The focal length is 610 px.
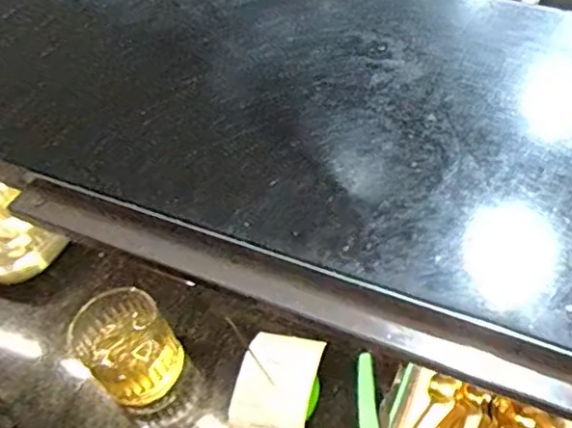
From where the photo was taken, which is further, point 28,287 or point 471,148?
point 28,287

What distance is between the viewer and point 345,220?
377mm

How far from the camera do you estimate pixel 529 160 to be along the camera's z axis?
378 mm

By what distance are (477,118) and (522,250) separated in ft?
0.356

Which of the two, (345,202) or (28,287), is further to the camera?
(28,287)

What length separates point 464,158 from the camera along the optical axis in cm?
38.9

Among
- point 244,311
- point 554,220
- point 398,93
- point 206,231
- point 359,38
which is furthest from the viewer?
point 244,311

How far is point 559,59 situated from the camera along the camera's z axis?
0.426m

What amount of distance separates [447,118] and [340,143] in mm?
77

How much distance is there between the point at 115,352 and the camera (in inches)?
25.80

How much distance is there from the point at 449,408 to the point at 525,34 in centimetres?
36.2

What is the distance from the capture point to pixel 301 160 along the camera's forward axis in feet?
1.350

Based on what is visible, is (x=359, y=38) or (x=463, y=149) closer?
(x=463, y=149)

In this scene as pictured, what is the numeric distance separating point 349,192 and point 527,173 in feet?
0.376

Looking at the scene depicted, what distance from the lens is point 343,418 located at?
63.6 cm

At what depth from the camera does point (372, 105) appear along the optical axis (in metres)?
0.430

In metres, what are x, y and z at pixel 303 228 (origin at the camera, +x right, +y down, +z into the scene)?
(0.012, 0.008, 0.378)

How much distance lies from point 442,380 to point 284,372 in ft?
0.523

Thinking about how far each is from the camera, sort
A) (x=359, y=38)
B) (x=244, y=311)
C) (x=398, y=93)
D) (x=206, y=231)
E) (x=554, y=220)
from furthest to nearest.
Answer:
(x=244, y=311)
(x=359, y=38)
(x=398, y=93)
(x=206, y=231)
(x=554, y=220)

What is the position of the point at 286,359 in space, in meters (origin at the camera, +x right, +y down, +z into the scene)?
(0.004, 0.148, 0.658)

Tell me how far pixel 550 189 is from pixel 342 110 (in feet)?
0.504

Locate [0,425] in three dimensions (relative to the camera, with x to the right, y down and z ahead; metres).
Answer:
(-0.266, 0.198, 0.658)

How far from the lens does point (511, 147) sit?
388mm
